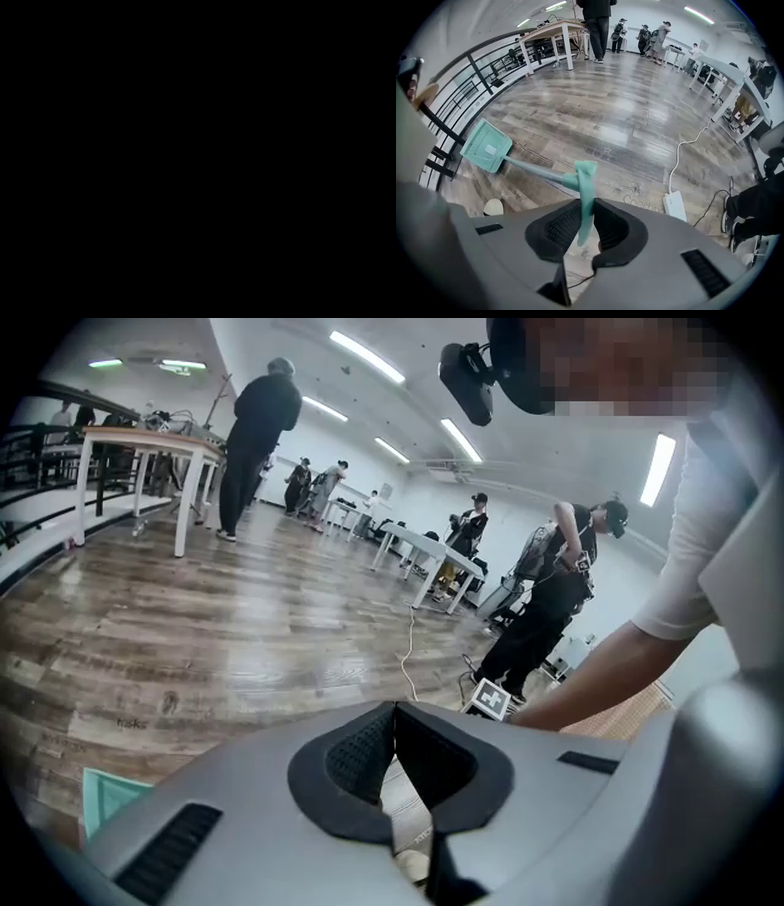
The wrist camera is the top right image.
I want to know how far the spot at pixel [667, 107] is from the spot at pixel [507, 147]. Answer in mm. -> Straight line: 1233mm.
How long would a straight line from the spot at pixel [623, 127] to the spot at pixel [630, 181] be, in mm? -> Approximately 308mm.
how far away is the spot at pixel [667, 107] from the camera in this shot
Answer in mm. -> Depth: 595mm.
Which of the spot at pixel [507, 147] and the spot at pixel [630, 181] is the camera farther from? -> The spot at pixel [507, 147] sits farther back.
From the viewpoint of this shot, is the spot at pixel [532, 111] under 250mm away? -> no
What distance is the spot at pixel [623, 127] from the camera at, in mm? -> Roughly 500mm.
So how far away from us is the spot at pixel [668, 180] in this picture, in mm? -> I'd estimate 345mm.
Roughly how far is the spot at pixel [668, 180] from the spot at pixel [532, 111] in the actual scene, in mm? -> Roughly 979mm.
